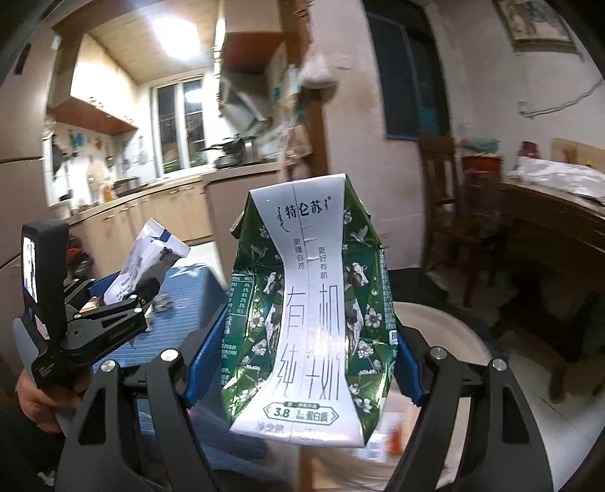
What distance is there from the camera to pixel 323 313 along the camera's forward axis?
9.4 cm

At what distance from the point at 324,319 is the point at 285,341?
0.019 m

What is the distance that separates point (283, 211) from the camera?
0.110 metres

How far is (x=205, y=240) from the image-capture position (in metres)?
2.686

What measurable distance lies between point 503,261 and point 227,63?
7.863ft

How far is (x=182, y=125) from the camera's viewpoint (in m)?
2.546

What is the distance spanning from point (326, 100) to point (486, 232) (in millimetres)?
1140

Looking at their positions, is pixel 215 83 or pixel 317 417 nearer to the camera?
pixel 317 417

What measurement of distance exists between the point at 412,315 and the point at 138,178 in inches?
112.42

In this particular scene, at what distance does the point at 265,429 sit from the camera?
0.065 meters

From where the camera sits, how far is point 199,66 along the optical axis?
2.090m

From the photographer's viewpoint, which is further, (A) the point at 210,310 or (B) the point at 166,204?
(B) the point at 166,204

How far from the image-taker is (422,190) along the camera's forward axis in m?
1.271

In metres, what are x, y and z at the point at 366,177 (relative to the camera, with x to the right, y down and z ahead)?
(0.314, -0.367, 1.108)

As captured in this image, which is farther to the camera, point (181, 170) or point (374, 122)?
point (181, 170)

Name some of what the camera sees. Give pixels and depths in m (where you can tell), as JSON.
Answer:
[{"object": "dark wooden table", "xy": [548, 227]}, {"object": "wipes pack", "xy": [148, 265], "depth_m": 0.196}]

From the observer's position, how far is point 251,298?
10.6cm

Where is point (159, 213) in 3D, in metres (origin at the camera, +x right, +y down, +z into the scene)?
(-1.752, -0.436, 2.375)
